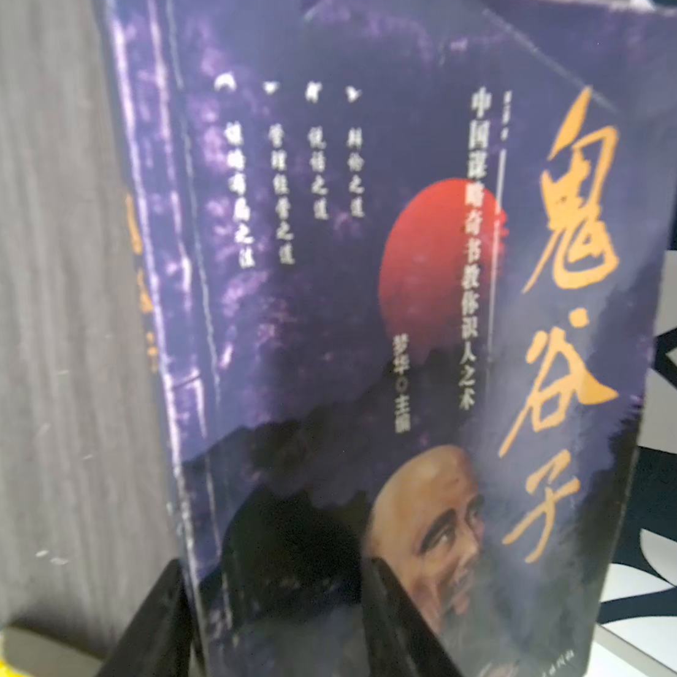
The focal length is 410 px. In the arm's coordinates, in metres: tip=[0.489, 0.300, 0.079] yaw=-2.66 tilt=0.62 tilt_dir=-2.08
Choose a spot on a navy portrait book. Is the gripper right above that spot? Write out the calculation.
Navy portrait book: at (361, 258)
Where the gripper would land: (282, 579)
Error right in the image ≈ 0.011 m
Error up in the image ≈ 0.067 m
Image right, in the arm's axes = (cos(yaw), sin(yaw)) = (cos(-2.66), sin(-2.66)) = (-0.886, -0.463)
Image up, in the arm's axes = (-sin(yaw), cos(yaw)) = (0.463, -0.886)
Move = error right · image right + error up · image up = 0.011 · (-0.886, -0.463) + 0.067 · (0.463, -0.886) = (0.021, -0.064) m
Target = tip + move = (0.489, 0.300) + (0.021, -0.064) = (0.510, 0.236) m
Length of the move = √(0.021² + (-0.064)²) = 0.067 m
Lined up (within 0.02 m)? 0.067 ≥ 0.02, so no
